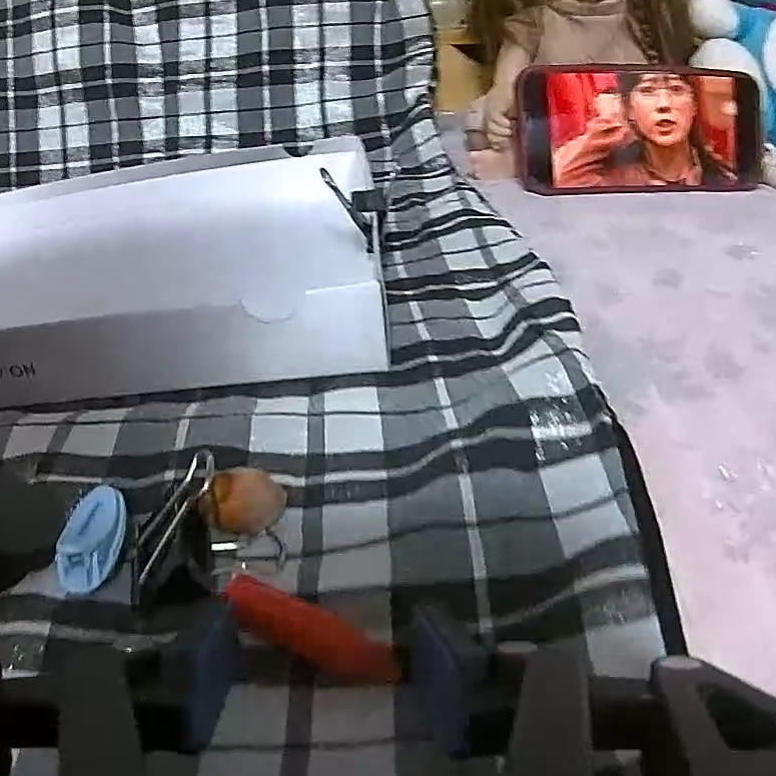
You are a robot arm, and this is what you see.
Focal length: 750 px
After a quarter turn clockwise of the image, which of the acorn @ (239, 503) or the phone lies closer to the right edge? the phone
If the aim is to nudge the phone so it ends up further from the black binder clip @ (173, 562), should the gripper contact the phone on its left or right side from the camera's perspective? left
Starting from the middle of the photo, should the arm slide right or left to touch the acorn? left
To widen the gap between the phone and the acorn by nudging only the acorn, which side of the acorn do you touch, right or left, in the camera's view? right
